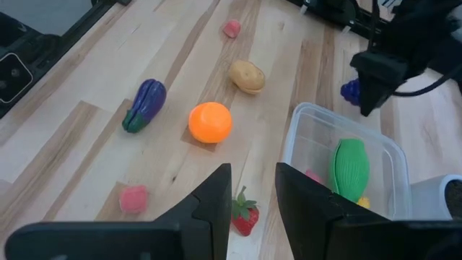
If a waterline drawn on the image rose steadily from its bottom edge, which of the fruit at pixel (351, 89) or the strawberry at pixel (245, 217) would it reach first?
The strawberry
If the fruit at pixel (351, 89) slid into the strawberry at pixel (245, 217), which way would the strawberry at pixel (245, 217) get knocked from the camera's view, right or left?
Left
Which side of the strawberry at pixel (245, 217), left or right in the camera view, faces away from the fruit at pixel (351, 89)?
Left
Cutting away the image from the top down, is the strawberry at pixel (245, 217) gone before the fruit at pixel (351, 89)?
No
